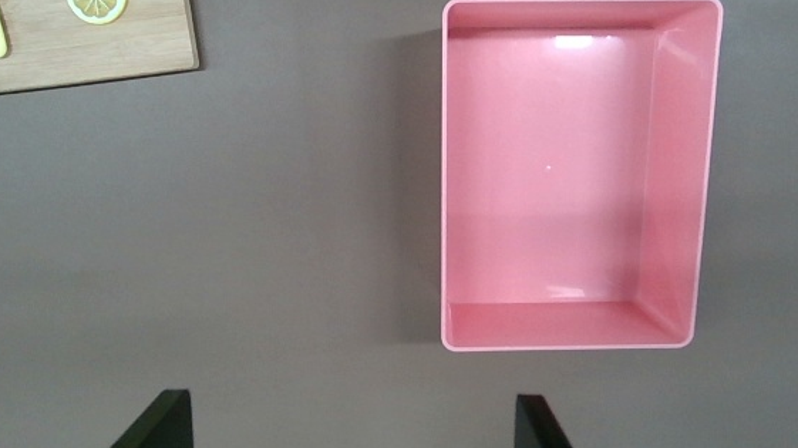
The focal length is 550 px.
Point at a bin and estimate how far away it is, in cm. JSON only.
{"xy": [561, 175], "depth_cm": 59.4}
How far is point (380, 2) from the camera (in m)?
0.56
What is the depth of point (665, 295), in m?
0.56
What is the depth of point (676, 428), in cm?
64.6
